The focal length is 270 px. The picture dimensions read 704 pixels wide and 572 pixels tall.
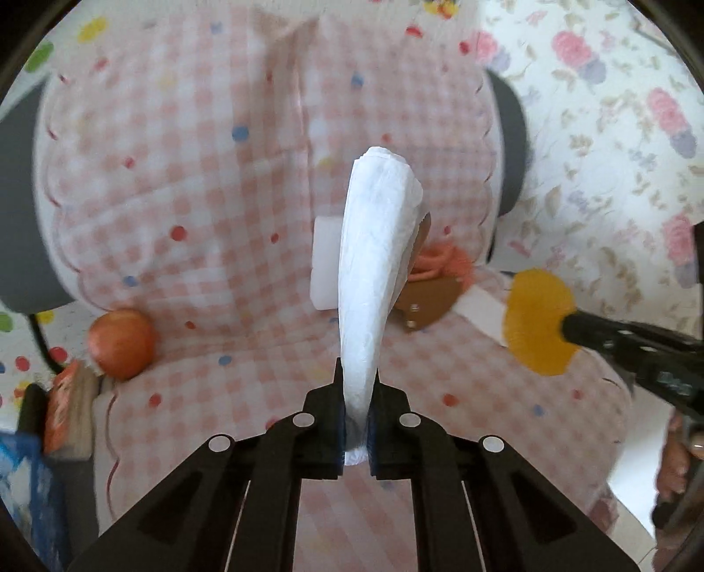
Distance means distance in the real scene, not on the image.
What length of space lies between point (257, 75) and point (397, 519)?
349mm

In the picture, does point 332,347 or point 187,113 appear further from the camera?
point 332,347

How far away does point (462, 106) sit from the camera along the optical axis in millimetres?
274

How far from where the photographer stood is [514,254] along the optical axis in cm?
61.7

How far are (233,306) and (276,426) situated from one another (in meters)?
0.22

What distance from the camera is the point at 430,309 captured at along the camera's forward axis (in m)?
0.30

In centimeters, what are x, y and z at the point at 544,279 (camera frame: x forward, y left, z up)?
(15.8, -13.6, 1.4)

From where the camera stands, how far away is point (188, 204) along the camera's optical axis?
18.6 centimetres

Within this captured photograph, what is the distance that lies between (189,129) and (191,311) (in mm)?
183

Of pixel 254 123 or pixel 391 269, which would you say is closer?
pixel 391 269

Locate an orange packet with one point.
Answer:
(66, 405)

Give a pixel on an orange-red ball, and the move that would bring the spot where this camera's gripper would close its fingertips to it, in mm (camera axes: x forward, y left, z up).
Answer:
[122, 342], offset (64, 229, -8)

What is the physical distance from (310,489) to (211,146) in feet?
0.87

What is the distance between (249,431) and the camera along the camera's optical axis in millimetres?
180

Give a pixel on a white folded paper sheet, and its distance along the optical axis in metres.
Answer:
(374, 246), 0.091 metres

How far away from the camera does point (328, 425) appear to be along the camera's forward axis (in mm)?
80

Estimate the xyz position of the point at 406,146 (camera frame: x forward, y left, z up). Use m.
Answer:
(0.265, -0.059, 0.171)

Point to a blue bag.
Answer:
[22, 484]

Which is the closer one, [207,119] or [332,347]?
[207,119]

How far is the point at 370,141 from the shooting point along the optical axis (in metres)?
0.24

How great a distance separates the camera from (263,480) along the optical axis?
0.05 meters
